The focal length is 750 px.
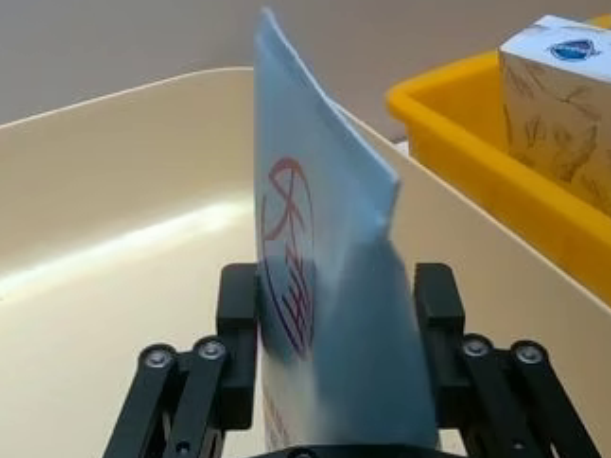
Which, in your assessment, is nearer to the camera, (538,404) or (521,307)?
(538,404)

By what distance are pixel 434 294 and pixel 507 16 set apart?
0.331m

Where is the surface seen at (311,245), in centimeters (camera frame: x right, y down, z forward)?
(0.1, 0.3, 14.8)

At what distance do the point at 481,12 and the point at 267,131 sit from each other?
32.4 centimetres

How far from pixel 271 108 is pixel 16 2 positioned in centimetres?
22.6

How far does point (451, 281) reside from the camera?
0.173 meters

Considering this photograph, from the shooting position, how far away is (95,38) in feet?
1.148

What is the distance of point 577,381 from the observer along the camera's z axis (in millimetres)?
226

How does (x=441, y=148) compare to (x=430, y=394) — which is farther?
(x=441, y=148)

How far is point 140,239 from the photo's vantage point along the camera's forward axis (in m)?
0.388

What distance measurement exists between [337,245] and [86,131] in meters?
0.256

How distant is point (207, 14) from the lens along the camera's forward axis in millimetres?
367

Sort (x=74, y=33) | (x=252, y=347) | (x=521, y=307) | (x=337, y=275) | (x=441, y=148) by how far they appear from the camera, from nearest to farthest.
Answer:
(x=337, y=275) → (x=252, y=347) → (x=521, y=307) → (x=441, y=148) → (x=74, y=33)

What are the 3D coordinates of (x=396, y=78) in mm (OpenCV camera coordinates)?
(54, -90, 437)

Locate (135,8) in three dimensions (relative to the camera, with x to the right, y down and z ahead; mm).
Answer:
(-82, -106, 351)

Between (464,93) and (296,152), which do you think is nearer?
(296,152)

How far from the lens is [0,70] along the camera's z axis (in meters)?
0.340

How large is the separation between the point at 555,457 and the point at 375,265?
0.051m

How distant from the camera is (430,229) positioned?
28.3 cm

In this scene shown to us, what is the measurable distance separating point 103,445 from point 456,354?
0.182 metres

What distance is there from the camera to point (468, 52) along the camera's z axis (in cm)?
45.0

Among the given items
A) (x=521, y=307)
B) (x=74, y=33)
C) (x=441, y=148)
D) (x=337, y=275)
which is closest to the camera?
(x=337, y=275)

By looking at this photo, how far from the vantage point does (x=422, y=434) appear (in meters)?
0.153
